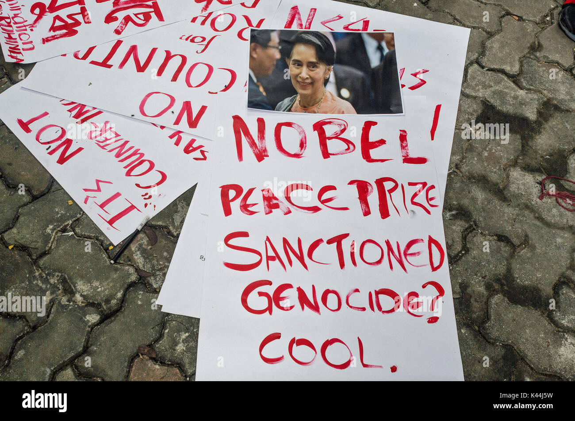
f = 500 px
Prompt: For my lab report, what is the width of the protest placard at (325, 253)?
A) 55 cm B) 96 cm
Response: A

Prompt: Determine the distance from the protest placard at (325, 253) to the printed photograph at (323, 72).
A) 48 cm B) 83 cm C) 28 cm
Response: A

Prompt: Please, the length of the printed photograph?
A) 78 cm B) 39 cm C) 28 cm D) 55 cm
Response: B

